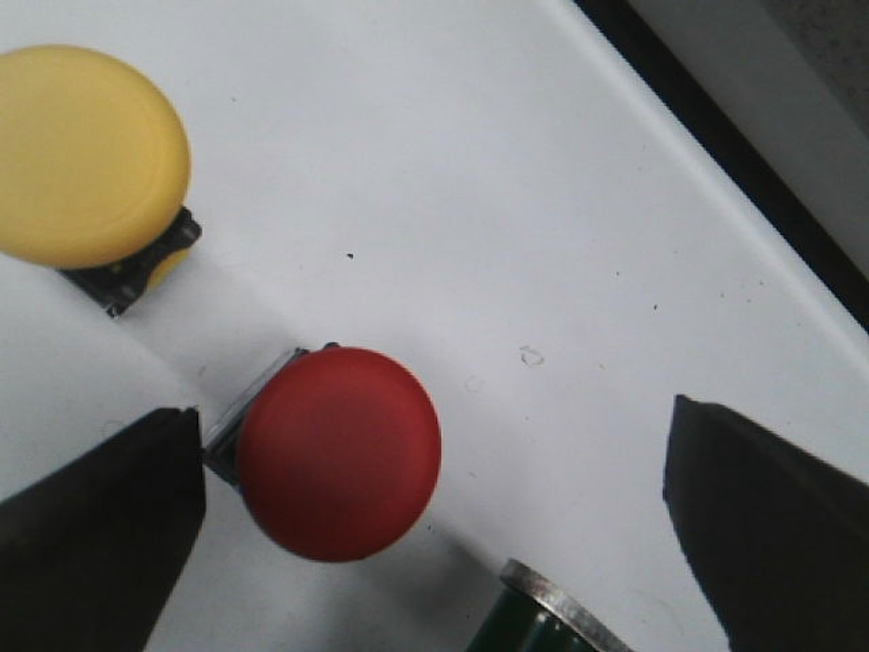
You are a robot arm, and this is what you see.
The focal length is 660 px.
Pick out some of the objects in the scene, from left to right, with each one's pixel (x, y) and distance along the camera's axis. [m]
yellow push button: [95, 159]; 0.114 m
red push button: [338, 454]; 0.122 m
dark green cylinder: [531, 614]; 0.141 m

